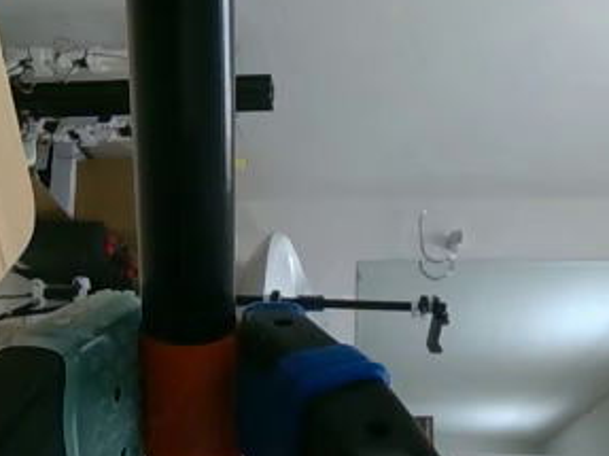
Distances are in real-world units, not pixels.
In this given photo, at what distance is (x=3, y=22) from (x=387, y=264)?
4.436 feet

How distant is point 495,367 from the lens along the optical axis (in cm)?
257.3

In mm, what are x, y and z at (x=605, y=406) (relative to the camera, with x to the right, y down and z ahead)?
(907, 538, 2496)

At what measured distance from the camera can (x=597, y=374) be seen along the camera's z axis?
252.9 centimetres

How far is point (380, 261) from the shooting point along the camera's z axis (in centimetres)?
270.7

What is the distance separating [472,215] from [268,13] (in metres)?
1.081

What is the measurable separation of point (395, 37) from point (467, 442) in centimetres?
124.3

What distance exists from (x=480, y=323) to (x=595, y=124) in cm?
70.2

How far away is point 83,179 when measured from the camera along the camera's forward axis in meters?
2.405

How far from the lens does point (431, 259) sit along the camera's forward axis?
2691 millimetres

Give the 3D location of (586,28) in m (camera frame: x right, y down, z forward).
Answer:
(0.632, -0.445, 1.934)

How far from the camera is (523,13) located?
6.235 ft

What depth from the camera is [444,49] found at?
2.039 metres

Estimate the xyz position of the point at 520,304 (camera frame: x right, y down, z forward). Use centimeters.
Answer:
(67.4, 24.1, 261.7)

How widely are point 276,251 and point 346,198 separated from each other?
58.8 centimetres

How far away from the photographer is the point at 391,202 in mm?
2756

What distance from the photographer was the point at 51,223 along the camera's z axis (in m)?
2.264

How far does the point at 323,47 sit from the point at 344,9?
0.491 feet
